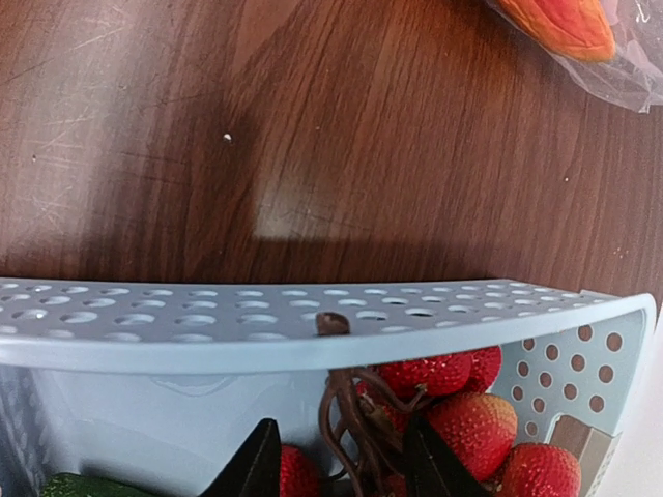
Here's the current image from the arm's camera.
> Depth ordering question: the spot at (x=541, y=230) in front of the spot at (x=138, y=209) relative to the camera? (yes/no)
no
